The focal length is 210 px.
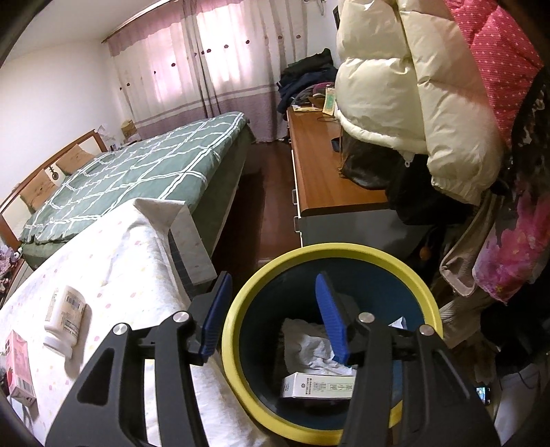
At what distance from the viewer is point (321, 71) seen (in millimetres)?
1802

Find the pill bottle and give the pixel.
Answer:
(65, 316)

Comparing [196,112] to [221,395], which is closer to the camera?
[221,395]

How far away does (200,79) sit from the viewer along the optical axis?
2217 mm

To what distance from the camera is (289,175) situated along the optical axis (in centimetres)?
202.1

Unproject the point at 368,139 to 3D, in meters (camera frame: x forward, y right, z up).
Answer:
(0.260, 0.135, 0.122)

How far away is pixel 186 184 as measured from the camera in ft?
2.650

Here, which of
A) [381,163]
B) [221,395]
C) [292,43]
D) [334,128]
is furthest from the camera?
[292,43]

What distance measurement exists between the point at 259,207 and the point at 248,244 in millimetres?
408

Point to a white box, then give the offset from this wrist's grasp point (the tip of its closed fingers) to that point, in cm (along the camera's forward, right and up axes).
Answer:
[316,387], offset (4.6, 4.6, -13.9)

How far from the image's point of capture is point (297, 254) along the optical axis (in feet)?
0.858

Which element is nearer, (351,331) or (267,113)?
(351,331)

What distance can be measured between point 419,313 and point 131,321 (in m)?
0.316

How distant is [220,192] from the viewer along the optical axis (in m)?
1.144

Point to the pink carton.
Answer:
[19,368]

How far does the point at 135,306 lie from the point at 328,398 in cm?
22.9

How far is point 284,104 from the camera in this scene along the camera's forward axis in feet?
6.599

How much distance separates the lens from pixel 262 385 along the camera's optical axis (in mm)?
187

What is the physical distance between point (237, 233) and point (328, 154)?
923 mm

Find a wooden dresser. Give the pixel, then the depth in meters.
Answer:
[320,162], 0.753 meters

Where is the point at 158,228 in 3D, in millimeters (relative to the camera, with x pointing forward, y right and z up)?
(341, -205, -5)

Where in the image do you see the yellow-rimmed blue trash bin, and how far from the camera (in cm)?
[237, 306], 21.7 cm
